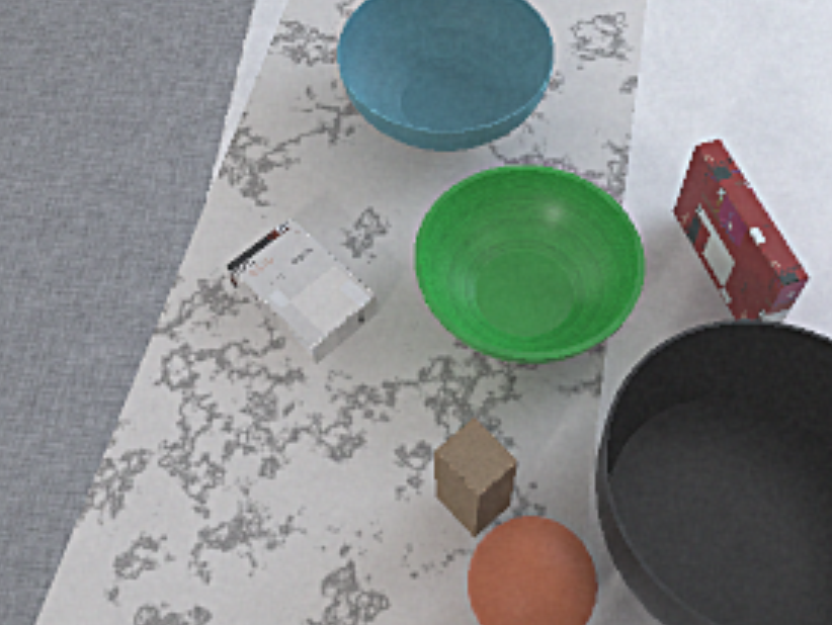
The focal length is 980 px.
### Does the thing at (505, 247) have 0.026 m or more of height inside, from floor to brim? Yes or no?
Yes.

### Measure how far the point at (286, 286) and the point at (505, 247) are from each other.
About 0.125 m.

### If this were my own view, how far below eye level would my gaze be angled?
About 60°.

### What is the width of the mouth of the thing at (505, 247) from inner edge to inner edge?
About 0.112 m.

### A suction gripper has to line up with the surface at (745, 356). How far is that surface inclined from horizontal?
About 84°.

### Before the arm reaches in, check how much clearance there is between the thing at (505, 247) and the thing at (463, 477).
About 0.043 m.

